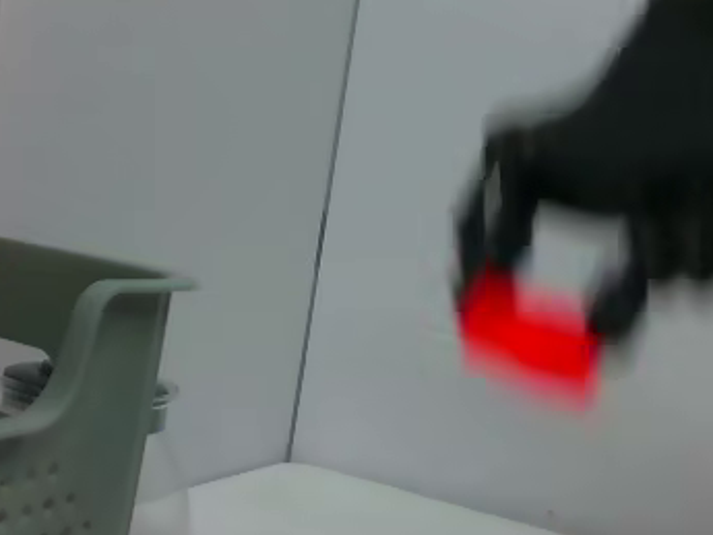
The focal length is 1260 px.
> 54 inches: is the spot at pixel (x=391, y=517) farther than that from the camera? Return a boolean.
False
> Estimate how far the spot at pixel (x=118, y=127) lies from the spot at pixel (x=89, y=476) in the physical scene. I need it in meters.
Approximately 0.431 meters.
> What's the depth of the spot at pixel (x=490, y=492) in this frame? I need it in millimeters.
Close to 967 millimeters.
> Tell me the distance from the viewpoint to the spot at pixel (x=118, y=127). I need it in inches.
Looks like 30.1 inches.
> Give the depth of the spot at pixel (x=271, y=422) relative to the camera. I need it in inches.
The camera is 39.0 inches from the spot at pixel (x=271, y=422).
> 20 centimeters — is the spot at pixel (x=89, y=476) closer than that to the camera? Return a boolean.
False
